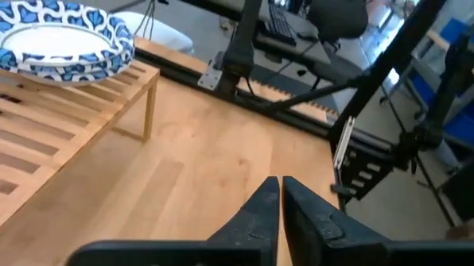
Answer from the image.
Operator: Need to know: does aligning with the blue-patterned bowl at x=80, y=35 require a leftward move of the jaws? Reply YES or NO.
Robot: YES
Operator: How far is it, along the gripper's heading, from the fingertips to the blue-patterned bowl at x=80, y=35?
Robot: About 331 mm, forward only.
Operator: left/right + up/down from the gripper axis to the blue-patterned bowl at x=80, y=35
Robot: It's 284 mm left and 81 mm up in the gripper's frame.
